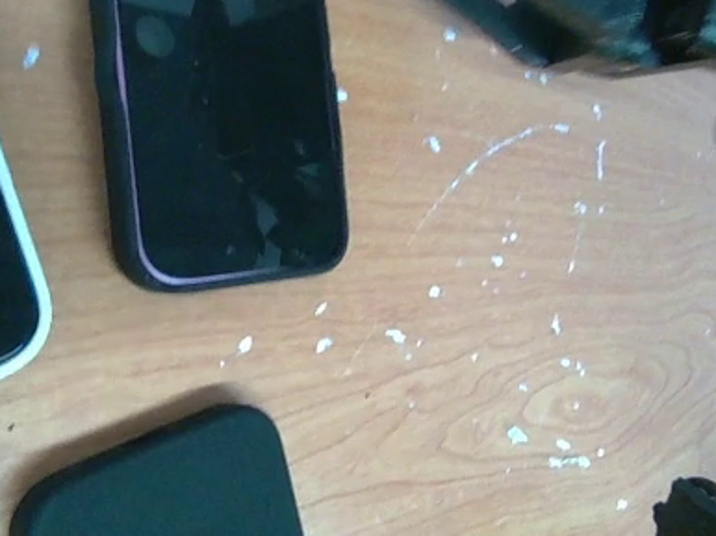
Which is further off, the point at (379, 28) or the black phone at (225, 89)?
the point at (379, 28)
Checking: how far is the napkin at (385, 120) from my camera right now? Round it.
not in frame
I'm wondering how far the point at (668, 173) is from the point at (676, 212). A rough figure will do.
22 millimeters
